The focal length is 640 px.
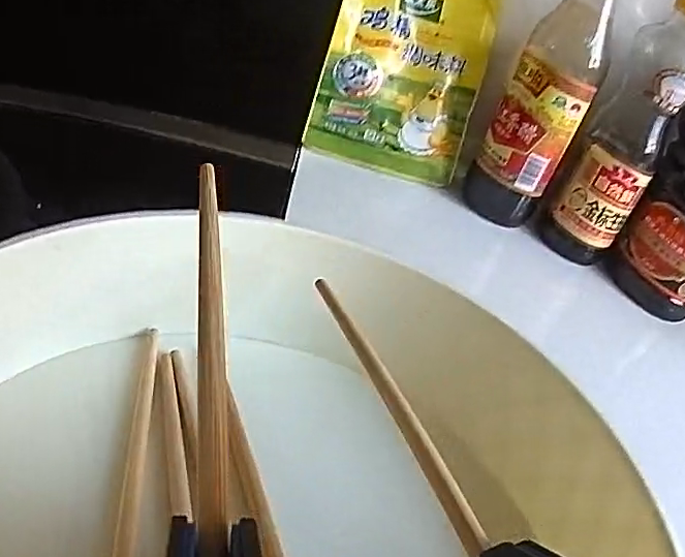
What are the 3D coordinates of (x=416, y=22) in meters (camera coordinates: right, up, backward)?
(0.065, 0.203, -0.473)

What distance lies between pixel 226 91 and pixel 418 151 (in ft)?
0.516

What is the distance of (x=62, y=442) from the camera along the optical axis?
0.204 metres

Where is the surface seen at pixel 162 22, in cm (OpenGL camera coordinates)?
(-11.7, 18.5, -41.1)

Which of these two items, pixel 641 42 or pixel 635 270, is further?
pixel 635 270

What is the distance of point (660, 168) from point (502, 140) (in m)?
0.138

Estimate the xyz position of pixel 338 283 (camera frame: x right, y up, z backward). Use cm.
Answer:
(-0.2, -0.2, -26.3)

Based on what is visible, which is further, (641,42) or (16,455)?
(641,42)

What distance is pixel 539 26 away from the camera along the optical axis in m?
0.435

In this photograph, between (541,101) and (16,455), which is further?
(541,101)

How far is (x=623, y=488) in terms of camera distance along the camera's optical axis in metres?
0.216

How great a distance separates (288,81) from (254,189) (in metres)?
0.084

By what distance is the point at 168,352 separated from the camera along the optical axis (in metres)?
0.249

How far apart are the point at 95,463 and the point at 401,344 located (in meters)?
0.135

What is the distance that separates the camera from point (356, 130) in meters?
0.492

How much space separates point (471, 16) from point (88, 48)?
0.961ft

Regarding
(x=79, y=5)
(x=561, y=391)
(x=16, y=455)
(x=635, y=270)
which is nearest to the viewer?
(x=16, y=455)

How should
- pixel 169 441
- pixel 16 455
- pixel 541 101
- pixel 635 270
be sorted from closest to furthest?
pixel 16 455 → pixel 169 441 → pixel 541 101 → pixel 635 270

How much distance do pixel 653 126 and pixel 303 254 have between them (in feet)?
1.123

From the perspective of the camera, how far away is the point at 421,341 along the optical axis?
26.7 cm

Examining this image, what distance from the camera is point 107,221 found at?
216mm

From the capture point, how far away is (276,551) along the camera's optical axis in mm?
197

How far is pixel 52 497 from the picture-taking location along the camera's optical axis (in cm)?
18.7
